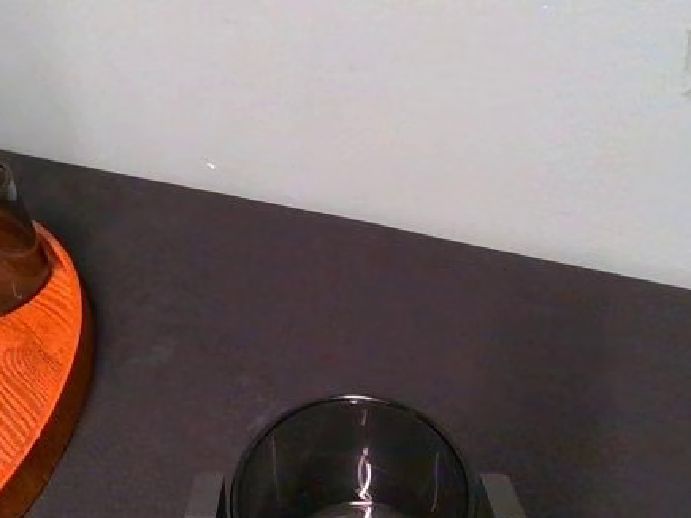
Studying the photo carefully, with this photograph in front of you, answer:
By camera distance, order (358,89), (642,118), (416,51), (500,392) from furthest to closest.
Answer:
1. (358,89)
2. (416,51)
3. (642,118)
4. (500,392)

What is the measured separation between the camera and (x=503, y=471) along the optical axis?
232 mm

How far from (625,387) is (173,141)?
0.31 m

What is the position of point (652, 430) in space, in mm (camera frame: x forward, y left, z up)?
(244, -121, -68)

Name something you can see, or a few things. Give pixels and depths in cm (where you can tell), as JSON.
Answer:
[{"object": "smoky dark cylindrical glass", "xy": [351, 471]}, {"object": "matte black table", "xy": [487, 312], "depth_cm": 30.4}]

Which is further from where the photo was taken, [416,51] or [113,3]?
[113,3]

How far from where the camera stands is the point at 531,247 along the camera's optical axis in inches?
13.68

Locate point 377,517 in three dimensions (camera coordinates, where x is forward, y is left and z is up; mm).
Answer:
(196, -10, -83)

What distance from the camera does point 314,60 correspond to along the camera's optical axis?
339mm

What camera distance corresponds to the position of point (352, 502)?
0.656 ft

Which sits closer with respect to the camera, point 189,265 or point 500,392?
point 500,392

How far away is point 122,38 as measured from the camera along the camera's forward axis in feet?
1.26

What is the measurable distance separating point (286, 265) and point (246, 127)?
0.10 m

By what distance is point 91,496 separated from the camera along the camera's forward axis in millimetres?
230

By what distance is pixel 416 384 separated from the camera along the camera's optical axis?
0.881 ft

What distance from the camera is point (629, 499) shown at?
0.22m

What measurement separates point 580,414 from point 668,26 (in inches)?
6.44

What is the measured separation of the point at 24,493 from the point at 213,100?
245 millimetres
